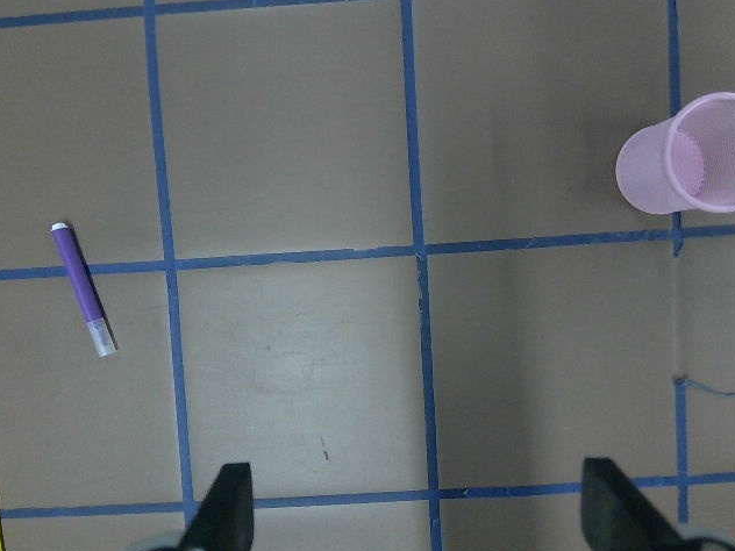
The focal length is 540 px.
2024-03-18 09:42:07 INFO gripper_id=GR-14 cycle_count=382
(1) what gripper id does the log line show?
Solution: the gripper id in the log is GR-14.
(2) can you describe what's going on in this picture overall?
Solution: it's a view looking down at a plain greyish-tan surface marked into a grid with blue tape. a purple marker lies on the left and a pink cup is tipped on its side at the upper right. two dark gripper fingers poke in at the bottom edge.
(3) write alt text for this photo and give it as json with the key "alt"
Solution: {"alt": "a purple marker and a pink cup on a surface with a blue tape grid, seen from above a gripper"}
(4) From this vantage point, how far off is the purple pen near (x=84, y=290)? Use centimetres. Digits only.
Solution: 51.8
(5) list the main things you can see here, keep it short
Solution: purple marker, pink cup, blue tape lines, dark gripper fingers
